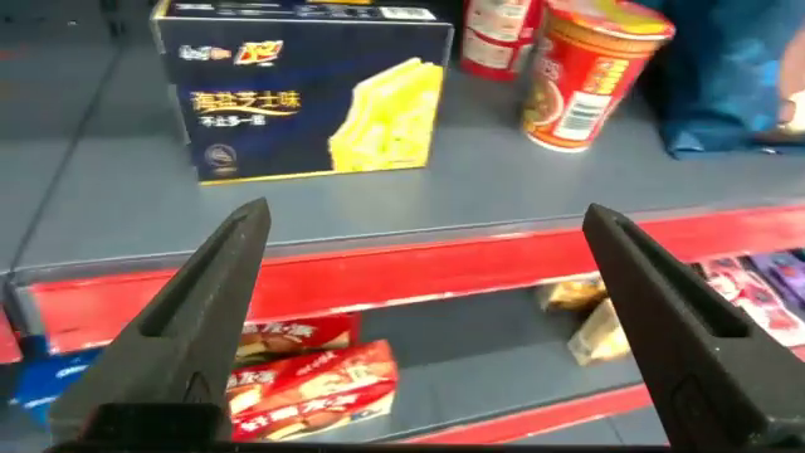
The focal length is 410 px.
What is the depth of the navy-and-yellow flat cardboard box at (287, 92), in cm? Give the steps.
Actual size ≈ 16.9 cm
Edge pixels: (175, 92), (443, 92)
Size in pixels = 443 − 175 = 268 px
Depth = focal length × actual size / size in pixels = 410 × 16.9 / 268 = 25.9 cm
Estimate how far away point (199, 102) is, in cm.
24.0
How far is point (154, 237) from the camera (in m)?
0.241
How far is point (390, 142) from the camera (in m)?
0.307
